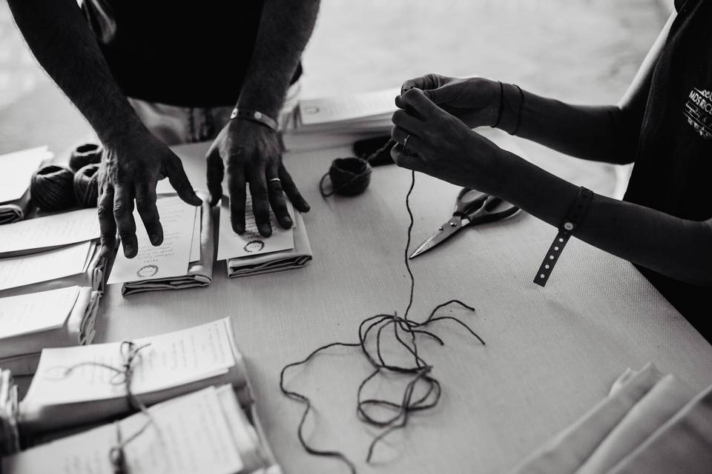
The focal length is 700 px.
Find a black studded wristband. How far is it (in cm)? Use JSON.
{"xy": [564, 234], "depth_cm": 83.4}
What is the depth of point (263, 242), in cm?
92.5
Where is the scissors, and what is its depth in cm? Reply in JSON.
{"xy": [469, 215], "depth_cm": 98.0}
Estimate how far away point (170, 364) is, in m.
0.75
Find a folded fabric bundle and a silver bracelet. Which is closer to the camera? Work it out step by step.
Folded fabric bundle: pixel (193, 268), depth ≈ 89.3 cm
Silver bracelet: pixel (254, 117), depth ≈ 101.3 cm
Compare the depths: 89.3 < 101.3
Closer: folded fabric bundle
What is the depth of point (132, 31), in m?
1.09
